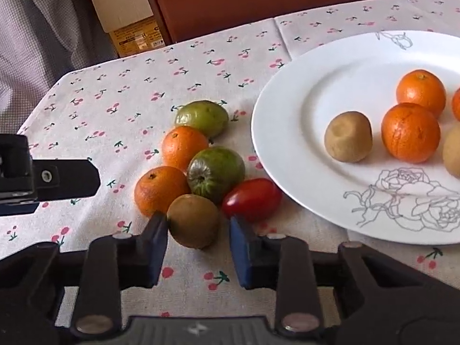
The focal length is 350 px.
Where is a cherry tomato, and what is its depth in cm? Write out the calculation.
Pixel: (254, 199)
Endpoints: (236, 186), (268, 217)
Size in the image = sqrt((268 - 236)**2 + (217 - 186)**2) = 45 px
Actual size ~ 2.2 cm
Distance from the camera = focal length * actual size / size in the image = 350 * 2.2 / 45 = 17.1 cm
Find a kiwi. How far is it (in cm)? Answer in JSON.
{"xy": [349, 133], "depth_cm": 16.2}
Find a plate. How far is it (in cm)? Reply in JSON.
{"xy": [380, 196], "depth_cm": 14.6}
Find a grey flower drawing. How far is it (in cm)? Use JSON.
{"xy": [432, 207], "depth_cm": 12.9}
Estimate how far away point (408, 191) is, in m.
0.147
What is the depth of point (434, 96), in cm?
16.6
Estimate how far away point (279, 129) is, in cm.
20.7
